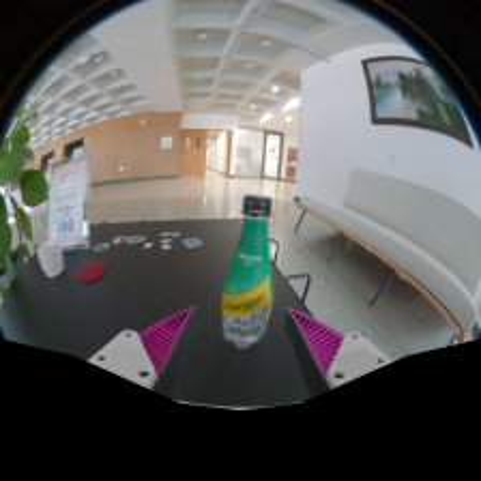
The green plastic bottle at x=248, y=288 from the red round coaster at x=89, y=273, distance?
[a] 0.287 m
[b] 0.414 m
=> b
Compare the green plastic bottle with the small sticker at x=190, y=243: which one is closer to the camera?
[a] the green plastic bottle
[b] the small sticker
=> a
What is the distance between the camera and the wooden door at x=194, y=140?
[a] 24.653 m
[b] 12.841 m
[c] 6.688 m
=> c
